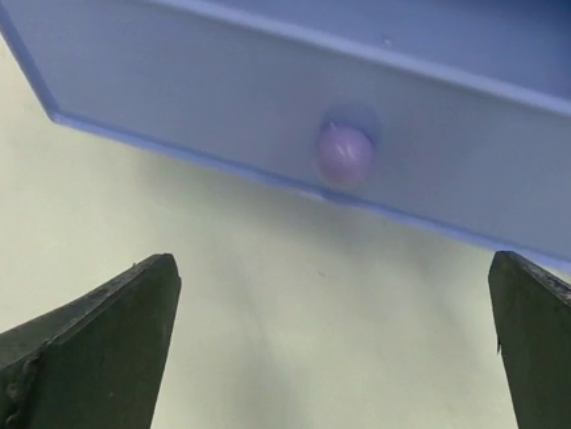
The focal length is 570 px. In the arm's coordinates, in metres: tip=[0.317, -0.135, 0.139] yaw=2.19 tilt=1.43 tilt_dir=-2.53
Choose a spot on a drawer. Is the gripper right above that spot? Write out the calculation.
Drawer: pixel (450, 52)
Going straight down, the gripper lands at: (318, 381)
Offset right in the picture ≈ 0.052 m
Offset up in the picture ≈ 0.115 m
Picture right, in the arm's axes = (cos(yaw), sin(yaw)) = (cos(2.19), sin(2.19)) = (-0.580, 0.814)
Picture up, in the arm's axes = (-sin(yaw), cos(yaw)) = (-0.814, -0.580)
Move = offset right * picture right + offset up * picture up = 0.052 * (-0.580, 0.814) + 0.115 * (-0.814, -0.580) = (-0.124, -0.024) m
Target = tip + move = (0.317, -0.135) + (-0.124, -0.024) = (0.193, -0.159) m
Length of the move = sqrt((-0.124)^2 + (-0.024)^2) = 0.126 m
Lined up (within 0.02 m)? 0.126 >= 0.02, so no
